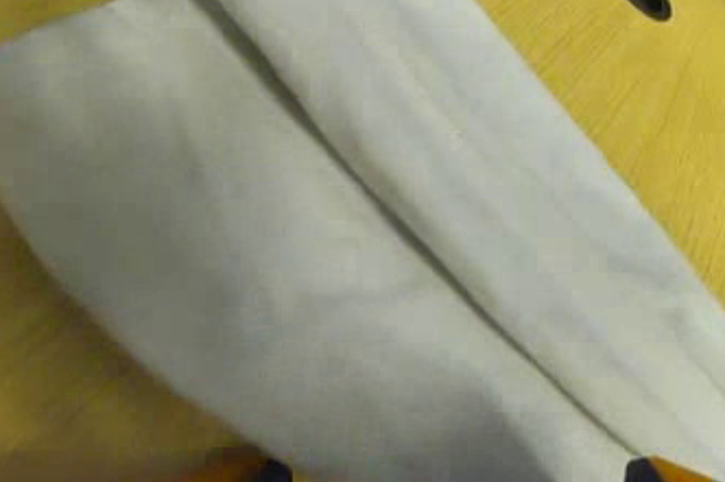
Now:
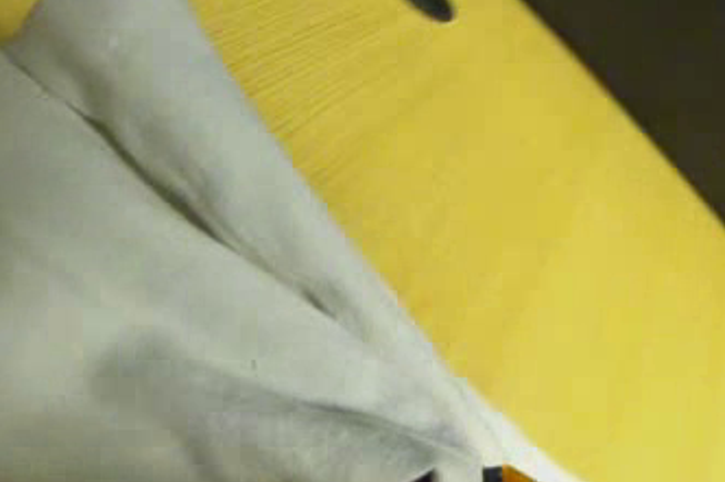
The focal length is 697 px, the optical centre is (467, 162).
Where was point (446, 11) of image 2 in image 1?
[662, 7]
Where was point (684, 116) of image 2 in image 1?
out of view
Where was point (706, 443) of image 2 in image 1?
out of view
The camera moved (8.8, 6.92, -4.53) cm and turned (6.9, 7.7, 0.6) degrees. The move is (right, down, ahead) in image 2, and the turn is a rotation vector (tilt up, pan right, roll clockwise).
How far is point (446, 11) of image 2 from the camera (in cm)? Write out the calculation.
In image 1: (662, 7)
Lens distortion: too large to triangulate
Depth by eye ≈ 52.2 cm
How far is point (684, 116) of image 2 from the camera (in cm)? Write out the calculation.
In image 1: out of view, so can't triangulate
Depth by eye ≈ 60.6 cm
